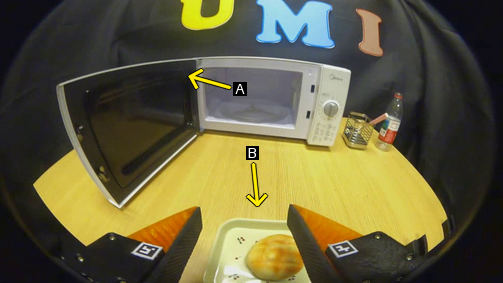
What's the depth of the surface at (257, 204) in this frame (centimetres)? 26.5
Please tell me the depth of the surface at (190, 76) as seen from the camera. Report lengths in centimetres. 37.0
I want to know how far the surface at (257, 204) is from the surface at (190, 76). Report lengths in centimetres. 35.8
